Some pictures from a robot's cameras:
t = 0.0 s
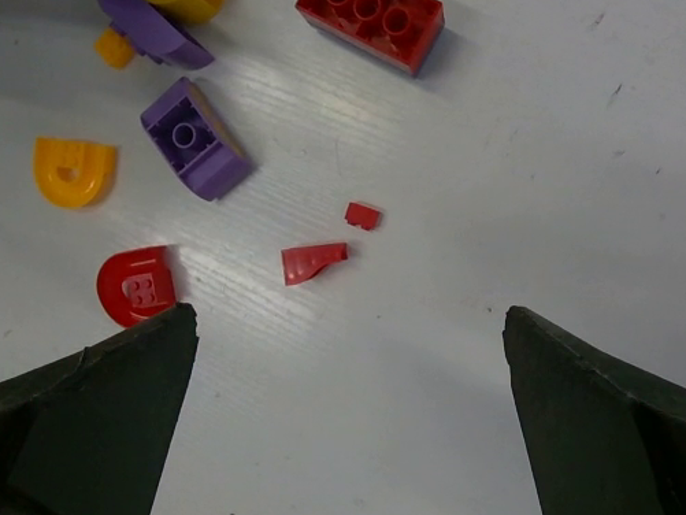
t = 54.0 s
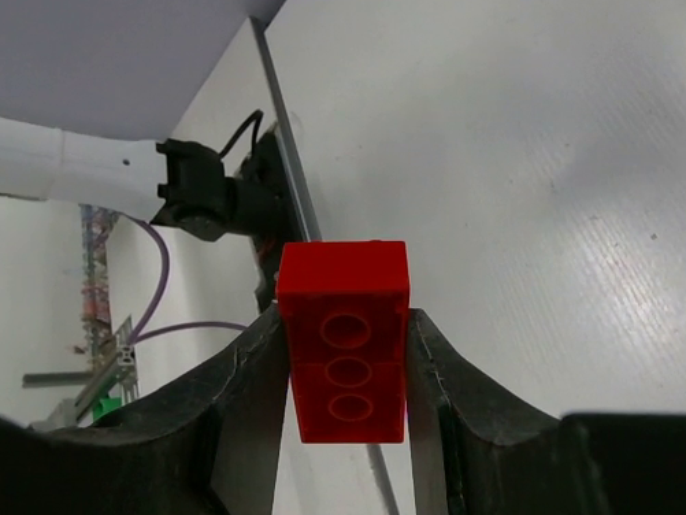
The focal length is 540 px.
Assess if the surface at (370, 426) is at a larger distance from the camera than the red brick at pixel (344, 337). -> yes
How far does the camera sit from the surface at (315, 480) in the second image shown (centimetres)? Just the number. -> 53.0
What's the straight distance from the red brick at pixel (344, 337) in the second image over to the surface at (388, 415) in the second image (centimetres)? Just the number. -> 3.4
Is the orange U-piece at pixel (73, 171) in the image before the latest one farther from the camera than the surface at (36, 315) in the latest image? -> no
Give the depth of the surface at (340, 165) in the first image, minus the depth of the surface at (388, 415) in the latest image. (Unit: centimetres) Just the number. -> 13.3
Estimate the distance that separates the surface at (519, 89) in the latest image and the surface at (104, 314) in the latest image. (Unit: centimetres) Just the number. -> 191.9
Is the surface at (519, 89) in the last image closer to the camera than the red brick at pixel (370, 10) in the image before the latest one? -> no
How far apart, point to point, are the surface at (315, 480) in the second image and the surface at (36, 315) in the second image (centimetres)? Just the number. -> 208.3
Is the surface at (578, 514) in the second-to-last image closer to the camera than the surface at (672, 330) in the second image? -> yes
